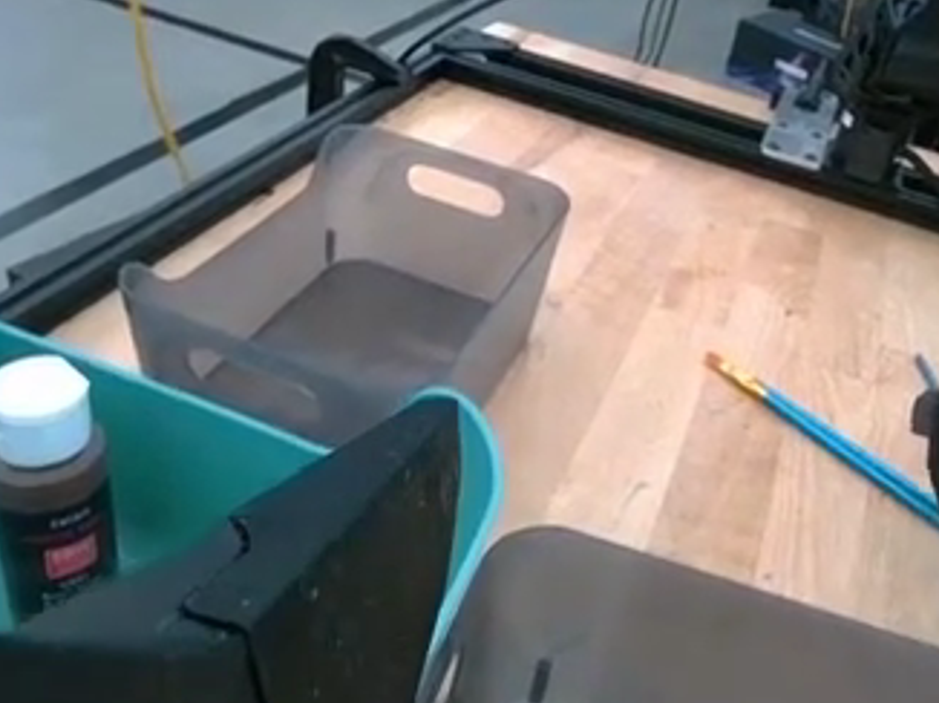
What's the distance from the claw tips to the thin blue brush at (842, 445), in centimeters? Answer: 39.3 cm
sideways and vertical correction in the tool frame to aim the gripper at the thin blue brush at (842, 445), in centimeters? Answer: right 11.1 cm; down 19.7 cm
